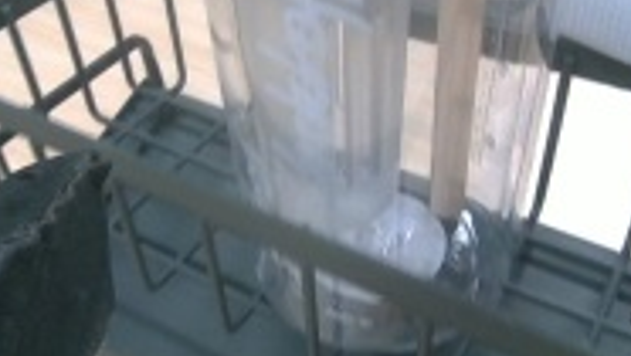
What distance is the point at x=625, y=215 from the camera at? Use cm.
28.7
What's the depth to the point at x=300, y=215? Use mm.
148
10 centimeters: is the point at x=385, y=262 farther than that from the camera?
Yes.
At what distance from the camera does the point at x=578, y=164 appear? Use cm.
30.8
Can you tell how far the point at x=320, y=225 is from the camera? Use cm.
14.7
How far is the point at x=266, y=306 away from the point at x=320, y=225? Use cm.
8.9
